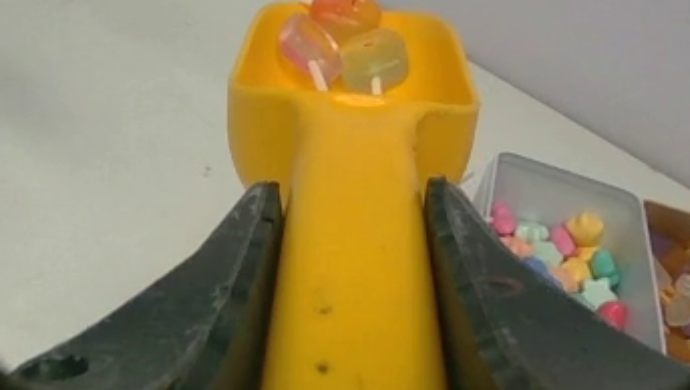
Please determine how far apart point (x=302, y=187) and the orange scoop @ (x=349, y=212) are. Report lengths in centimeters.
1.0 centimeters

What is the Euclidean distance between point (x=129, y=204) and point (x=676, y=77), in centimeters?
40.9 centimeters

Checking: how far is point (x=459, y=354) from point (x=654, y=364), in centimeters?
2.6 centimeters

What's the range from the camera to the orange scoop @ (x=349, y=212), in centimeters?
13.4 centimeters

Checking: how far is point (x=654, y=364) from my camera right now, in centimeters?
7.6 centimeters

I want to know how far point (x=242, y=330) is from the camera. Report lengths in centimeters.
9.6 centimeters

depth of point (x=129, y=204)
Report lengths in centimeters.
51.7 centimeters

